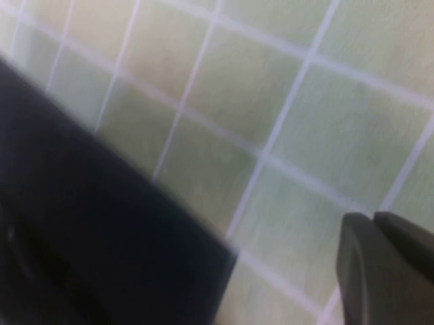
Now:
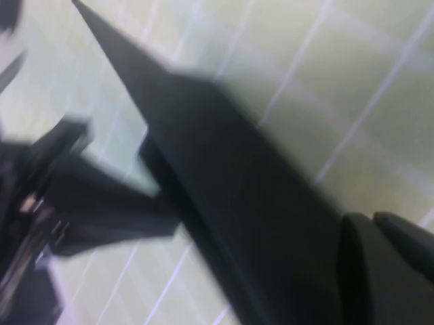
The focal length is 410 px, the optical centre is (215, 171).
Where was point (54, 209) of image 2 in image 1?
out of view
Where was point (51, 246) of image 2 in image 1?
out of view
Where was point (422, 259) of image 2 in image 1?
on the gripper
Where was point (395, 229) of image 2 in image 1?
on the gripper
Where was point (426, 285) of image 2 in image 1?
on the gripper
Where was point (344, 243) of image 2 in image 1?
on the gripper
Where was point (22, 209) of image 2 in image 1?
out of view
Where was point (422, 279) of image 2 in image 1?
on the gripper
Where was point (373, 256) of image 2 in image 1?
on the gripper
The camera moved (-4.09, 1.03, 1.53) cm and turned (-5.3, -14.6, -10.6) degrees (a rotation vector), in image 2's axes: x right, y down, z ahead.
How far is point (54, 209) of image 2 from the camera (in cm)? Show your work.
Match in image 1: out of view, so can't triangulate
Depth ≈ 22.1 cm
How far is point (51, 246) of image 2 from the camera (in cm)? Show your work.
Match in image 1: out of view, so can't triangulate
Depth ≈ 22.9 cm
